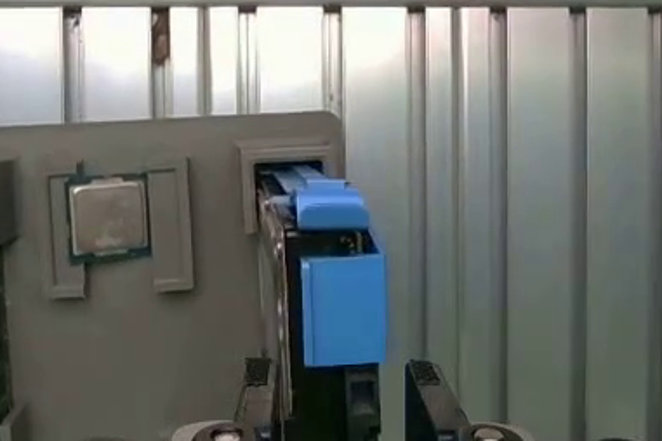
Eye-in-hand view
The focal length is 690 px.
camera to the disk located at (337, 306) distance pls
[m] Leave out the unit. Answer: 0.162
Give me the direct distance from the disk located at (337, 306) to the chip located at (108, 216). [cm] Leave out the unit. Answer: 16.2
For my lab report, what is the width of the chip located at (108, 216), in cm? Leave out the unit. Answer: 3.2
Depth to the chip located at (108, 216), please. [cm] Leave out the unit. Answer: 29.6
